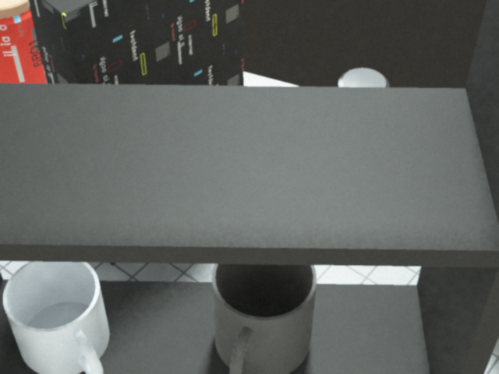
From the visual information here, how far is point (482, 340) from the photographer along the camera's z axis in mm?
623

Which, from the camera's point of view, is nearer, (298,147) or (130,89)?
(298,147)

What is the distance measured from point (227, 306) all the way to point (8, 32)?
0.458 metres

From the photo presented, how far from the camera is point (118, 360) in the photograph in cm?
78.5

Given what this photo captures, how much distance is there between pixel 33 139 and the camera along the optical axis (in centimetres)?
61.6

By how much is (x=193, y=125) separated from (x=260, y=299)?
25.9cm

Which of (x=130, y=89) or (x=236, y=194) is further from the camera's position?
(x=130, y=89)

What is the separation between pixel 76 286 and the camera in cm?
80.4

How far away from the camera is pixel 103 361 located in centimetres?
78.4

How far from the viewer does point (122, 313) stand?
0.820m

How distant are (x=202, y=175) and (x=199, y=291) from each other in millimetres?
271

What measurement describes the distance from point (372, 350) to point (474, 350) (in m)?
0.171

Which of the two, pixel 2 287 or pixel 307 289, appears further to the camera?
pixel 2 287

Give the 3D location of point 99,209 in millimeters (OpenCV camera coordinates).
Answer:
(-101, 15, 570)

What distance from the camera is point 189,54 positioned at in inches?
30.71

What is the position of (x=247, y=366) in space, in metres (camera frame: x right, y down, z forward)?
(-0.002, 0.160, 0.750)

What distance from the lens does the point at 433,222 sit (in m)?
0.563
